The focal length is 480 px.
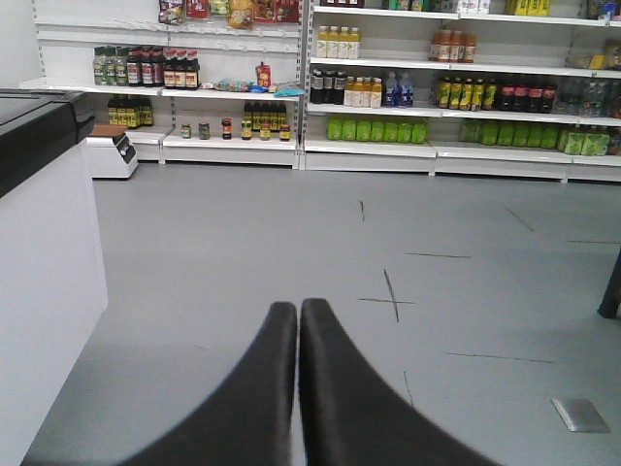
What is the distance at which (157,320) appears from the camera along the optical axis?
1652mm

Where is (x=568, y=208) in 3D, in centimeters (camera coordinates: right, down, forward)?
(157.3, -3.3, 283.2)

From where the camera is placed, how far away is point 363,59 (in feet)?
10.293

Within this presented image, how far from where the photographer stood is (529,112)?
3.279m

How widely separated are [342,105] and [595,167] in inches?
68.77

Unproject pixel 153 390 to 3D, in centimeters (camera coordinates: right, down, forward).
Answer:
(-40.8, 49.8, 136.3)

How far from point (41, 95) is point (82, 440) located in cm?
83.6

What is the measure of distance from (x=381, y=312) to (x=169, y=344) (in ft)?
2.470

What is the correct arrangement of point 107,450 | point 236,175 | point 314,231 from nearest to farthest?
1. point 107,450
2. point 314,231
3. point 236,175

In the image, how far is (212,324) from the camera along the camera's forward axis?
1.643m

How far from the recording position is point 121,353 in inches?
58.86

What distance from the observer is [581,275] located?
2.098 m

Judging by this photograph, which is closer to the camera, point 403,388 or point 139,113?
point 403,388

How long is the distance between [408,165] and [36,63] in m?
2.707

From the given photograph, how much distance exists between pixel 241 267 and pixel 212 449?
76.93 inches

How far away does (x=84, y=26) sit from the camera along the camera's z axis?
3.295 meters

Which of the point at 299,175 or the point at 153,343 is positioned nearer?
the point at 153,343

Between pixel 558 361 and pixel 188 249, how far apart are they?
147.7cm

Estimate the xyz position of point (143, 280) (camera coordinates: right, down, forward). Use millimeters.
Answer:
(-610, 260, 1889)

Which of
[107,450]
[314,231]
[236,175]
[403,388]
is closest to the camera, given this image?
[107,450]

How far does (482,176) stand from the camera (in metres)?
3.311

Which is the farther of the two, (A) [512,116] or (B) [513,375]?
(A) [512,116]

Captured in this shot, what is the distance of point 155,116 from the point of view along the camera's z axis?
3528mm
